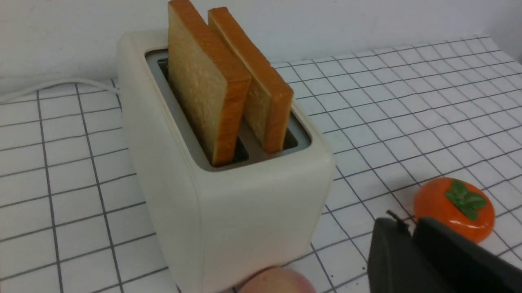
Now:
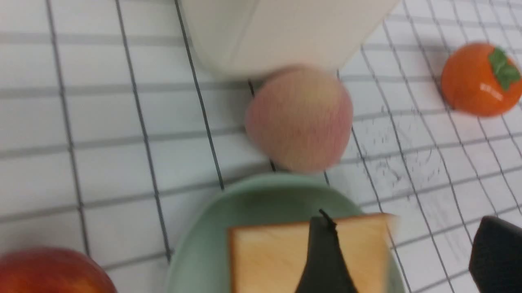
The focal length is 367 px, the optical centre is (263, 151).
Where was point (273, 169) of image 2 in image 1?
out of view
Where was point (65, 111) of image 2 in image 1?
out of view
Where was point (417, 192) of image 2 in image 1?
out of view
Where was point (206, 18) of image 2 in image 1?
[175, 252]
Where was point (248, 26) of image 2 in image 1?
[200, 263]
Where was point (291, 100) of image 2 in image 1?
out of view
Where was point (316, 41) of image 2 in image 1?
[265, 249]
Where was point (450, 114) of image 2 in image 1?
hidden
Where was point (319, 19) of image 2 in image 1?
[257, 239]
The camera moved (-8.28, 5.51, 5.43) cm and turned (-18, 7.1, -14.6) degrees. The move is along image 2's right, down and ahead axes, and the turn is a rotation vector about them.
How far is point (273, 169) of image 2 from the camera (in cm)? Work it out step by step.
In image 1: out of view, so can't triangulate
Depth by eye ~ 30.2 cm
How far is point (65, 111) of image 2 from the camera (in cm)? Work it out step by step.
In image 1: out of view, so can't triangulate
Depth by eye ~ 25.1 cm
